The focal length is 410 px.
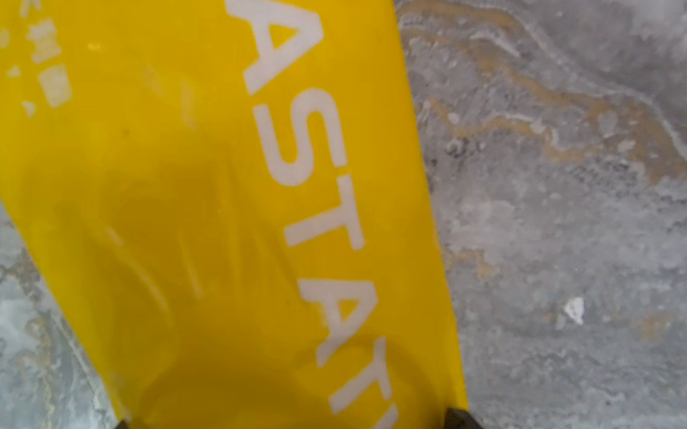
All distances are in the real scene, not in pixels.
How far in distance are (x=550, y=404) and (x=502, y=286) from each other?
0.110 feet

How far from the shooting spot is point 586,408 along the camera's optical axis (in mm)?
117

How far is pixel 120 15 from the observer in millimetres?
65

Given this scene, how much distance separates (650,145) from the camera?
0.109 m

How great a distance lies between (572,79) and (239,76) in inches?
3.10

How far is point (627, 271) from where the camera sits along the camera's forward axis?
0.113m

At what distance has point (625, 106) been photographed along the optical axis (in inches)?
4.18

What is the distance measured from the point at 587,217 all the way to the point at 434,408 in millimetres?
58

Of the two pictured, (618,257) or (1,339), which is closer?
(1,339)

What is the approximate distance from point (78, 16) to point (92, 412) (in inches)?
3.43

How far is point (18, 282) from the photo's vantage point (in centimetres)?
8.8

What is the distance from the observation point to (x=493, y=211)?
0.105 meters

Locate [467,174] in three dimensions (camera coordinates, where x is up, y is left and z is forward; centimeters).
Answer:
(0.9, -2.8, 10.2)

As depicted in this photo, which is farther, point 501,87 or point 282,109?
point 501,87

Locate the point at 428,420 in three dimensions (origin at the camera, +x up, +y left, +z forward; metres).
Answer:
(-0.040, -0.017, 0.089)

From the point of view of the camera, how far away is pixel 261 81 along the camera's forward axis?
71mm

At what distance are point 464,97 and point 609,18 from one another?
37 mm

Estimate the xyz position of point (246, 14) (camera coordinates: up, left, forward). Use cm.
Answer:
(3.3, 1.7, 6.9)

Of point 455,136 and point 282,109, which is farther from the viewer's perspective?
point 455,136

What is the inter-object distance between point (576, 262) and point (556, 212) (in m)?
0.013

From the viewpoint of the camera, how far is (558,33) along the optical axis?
0.330ft
